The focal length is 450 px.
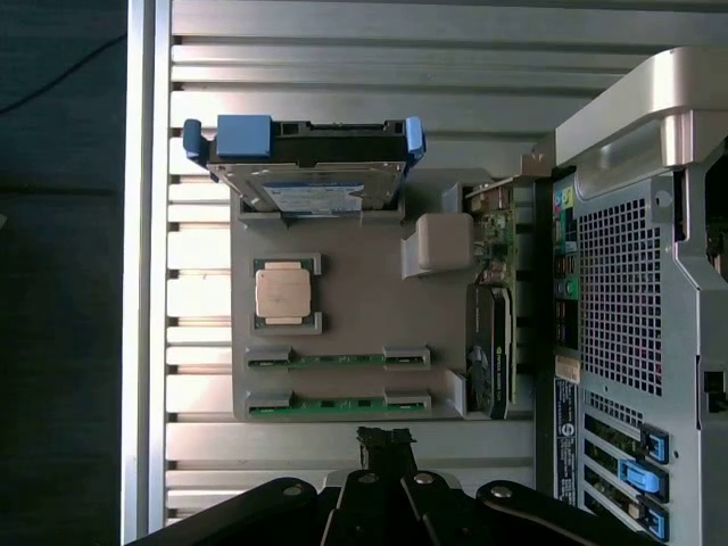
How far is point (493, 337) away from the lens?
300 mm

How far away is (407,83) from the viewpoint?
1.264ft

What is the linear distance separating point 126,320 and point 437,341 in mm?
260

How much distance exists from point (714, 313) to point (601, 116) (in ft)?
0.43

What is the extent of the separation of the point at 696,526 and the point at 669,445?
3.7 centimetres

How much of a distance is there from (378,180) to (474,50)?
0.22m

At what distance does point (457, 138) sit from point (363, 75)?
0.10m

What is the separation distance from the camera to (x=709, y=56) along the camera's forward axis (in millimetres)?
216

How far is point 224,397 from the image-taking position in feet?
1.22

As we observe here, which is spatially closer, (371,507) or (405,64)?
(371,507)

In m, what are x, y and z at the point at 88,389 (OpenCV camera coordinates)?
(-0.748, 0.303, 1.206)

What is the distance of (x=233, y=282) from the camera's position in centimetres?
37.0

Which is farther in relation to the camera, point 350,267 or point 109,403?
point 109,403

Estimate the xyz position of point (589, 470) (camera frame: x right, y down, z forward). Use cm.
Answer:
(17.4, 14.8, 34.1)

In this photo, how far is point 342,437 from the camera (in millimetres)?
372

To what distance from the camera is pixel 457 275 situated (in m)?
0.37

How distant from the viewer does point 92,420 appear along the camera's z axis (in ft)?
3.95

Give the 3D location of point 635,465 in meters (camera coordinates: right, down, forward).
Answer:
(0.153, 0.106, 0.249)

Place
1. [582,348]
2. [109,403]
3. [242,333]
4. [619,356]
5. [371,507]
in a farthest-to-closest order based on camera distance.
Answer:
[109,403] → [242,333] → [582,348] → [619,356] → [371,507]

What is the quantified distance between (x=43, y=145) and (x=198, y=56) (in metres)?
1.15

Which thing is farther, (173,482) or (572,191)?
(173,482)

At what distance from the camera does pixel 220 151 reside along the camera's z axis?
0.22 m

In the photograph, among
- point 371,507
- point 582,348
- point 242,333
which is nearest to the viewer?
point 371,507
